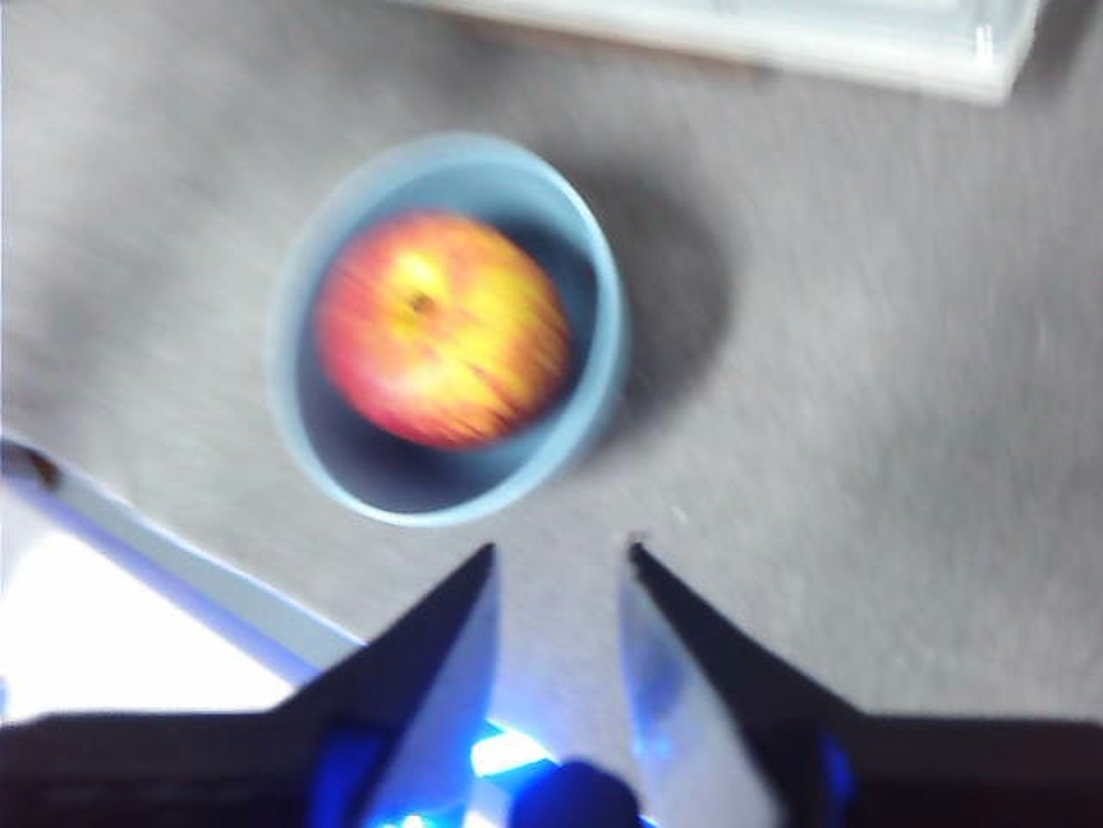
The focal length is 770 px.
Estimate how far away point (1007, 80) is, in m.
0.243
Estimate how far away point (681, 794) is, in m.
0.078
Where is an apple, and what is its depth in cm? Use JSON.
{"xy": [442, 328], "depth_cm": 22.8}
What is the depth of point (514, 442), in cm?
27.9
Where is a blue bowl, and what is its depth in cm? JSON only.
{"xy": [397, 482], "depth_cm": 25.7}
